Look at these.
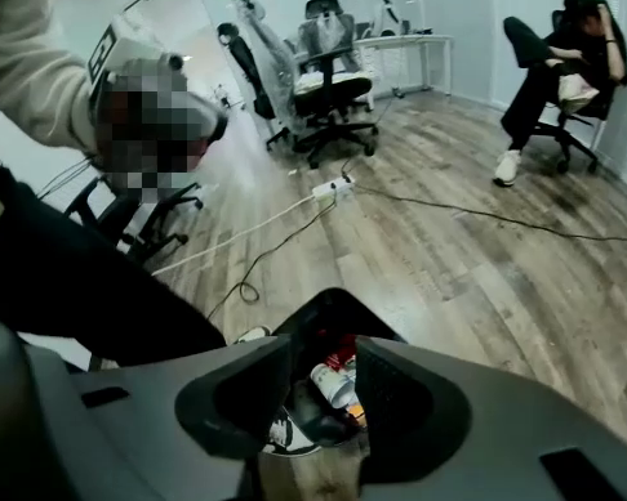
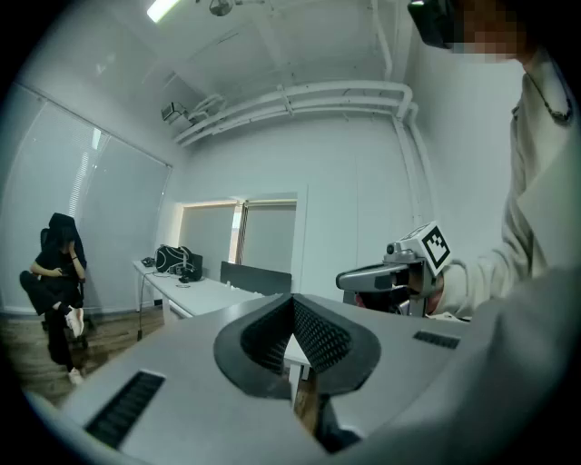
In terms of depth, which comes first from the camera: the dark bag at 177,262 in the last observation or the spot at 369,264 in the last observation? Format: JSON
{"value": "spot at 369,264 in the last observation"}
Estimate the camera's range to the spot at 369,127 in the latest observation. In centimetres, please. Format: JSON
{"value_cm": 127.1}
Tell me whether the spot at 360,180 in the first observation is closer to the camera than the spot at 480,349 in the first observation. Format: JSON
{"value": false}
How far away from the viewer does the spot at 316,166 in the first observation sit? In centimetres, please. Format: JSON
{"value_cm": 122.3}
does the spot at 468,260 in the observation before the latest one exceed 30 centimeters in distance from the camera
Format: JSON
{"value": true}
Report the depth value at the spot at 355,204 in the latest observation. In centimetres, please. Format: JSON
{"value_cm": 117.7}
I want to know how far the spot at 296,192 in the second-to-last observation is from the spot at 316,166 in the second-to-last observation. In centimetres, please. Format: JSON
{"value_cm": 28.0}
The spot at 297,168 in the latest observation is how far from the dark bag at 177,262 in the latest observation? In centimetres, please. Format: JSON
{"value_cm": 183.3}
